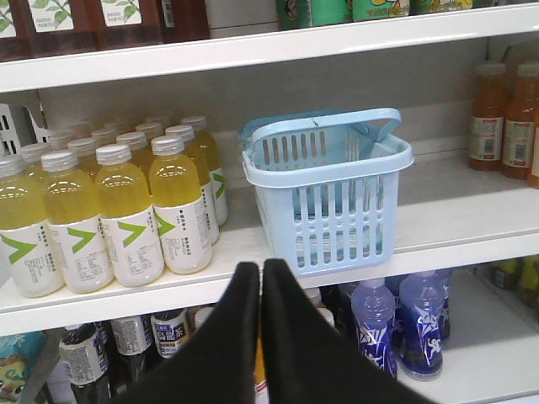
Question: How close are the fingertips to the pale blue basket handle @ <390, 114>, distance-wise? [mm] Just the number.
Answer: 395

